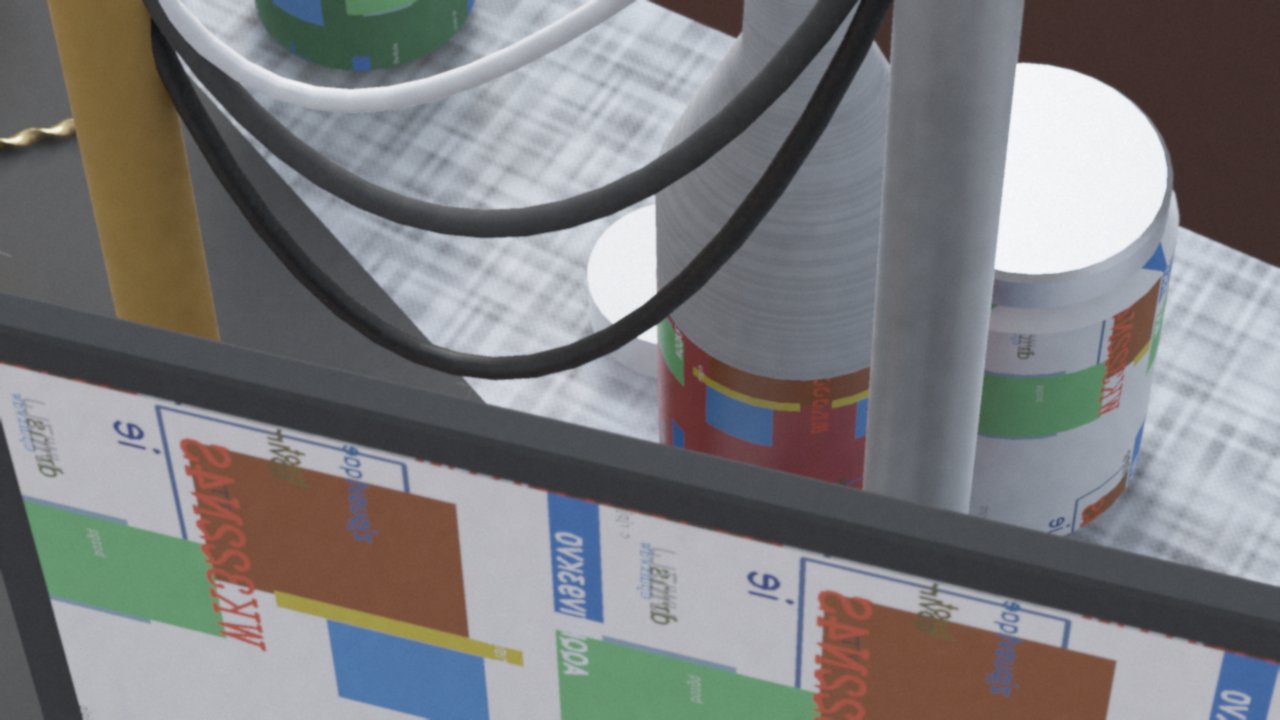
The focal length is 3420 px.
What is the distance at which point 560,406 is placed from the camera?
1075 millimetres

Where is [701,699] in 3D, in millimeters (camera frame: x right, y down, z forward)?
(10, 57, 574)

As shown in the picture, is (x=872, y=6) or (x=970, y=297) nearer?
(x=872, y=6)

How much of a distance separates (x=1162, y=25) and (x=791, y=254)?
0.627 meters

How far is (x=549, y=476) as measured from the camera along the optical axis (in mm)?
536

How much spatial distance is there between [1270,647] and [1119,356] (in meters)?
0.463

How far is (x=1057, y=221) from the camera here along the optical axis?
95.0 centimetres

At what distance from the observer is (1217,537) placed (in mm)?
1042

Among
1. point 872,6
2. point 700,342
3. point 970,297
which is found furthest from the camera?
point 700,342

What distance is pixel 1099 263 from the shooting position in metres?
0.941

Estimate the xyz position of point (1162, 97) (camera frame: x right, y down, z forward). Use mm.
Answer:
(226, -113, 1479)

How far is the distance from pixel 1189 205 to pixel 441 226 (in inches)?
30.73

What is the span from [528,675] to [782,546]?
0.071m

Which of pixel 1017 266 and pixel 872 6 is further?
pixel 1017 266

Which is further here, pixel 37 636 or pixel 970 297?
pixel 970 297

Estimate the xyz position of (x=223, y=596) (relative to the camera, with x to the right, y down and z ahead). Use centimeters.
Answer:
(-7.2, 4.1, 59.3)

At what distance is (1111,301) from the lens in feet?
3.131

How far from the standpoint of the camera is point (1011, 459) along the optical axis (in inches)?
39.30

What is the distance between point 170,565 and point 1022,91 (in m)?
0.447

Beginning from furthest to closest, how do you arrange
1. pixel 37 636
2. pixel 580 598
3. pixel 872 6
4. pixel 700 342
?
pixel 700 342 → pixel 872 6 → pixel 37 636 → pixel 580 598

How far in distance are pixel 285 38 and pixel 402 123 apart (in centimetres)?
5.0

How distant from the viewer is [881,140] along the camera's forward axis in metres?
0.851

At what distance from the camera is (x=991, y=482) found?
39.71 inches
